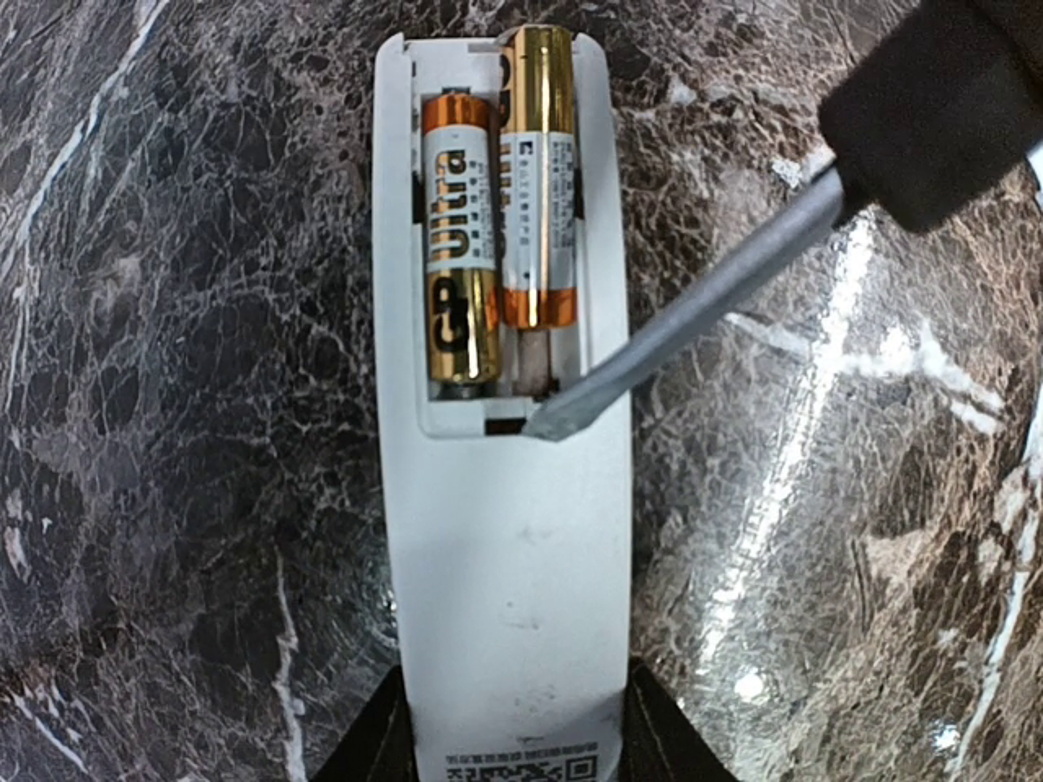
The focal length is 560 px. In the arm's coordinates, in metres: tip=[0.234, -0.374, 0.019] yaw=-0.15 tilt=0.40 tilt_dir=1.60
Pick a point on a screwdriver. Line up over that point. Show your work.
Screwdriver: at (936, 114)
Going straight down, the gripper lands at: (520, 689)
Gap right in the picture ≈ 0.031 m
Gap up in the picture ≈ 0.072 m
Picture right, in the arm's axes = (cos(yaw), sin(yaw)) = (cos(-0.15), sin(-0.15)) = (0.989, -0.149)
Picture up, in the arm's axes = (-sin(yaw), cos(yaw)) = (0.149, 0.989)
Move = gap right × picture right + gap up × picture up = 0.031 × (0.989, -0.149) + 0.072 × (0.149, 0.989) = (0.041, 0.067) m
New position = tip + move = (0.234, -0.374) + (0.041, 0.067) = (0.275, -0.307) m
Distance to move = √(0.041² + 0.067²) = 0.079 m
Lined up to begin with (within 0.02 m)? 0.079 ≥ 0.02, so no
